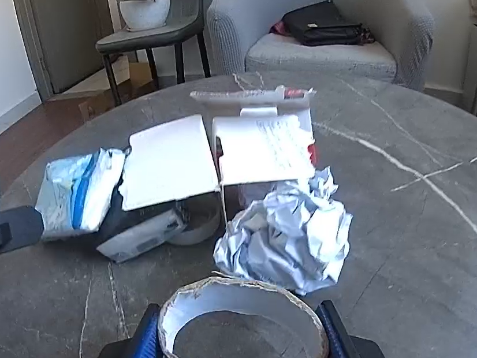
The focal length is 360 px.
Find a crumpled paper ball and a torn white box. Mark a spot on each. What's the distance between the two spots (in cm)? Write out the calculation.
Crumpled paper ball: at (286, 240), depth ≈ 13.7 cm
Torn white box: at (234, 150), depth ≈ 19.0 cm
Difference across the image ≈ 4.9 cm
Depth difference = 19.0 - 13.7 = 5.3 cm
Distance = sqrt(difference across the image^2 + depth difference^2) = sqrt(4.9^2 + 5.3^2) = 7.2 cm
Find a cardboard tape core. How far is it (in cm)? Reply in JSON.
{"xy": [243, 350], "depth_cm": 14.8}
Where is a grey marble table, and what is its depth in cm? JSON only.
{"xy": [471, 289], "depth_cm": 15.5}
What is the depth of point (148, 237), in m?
0.182
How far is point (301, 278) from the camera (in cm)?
14.7
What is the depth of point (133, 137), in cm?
22.1
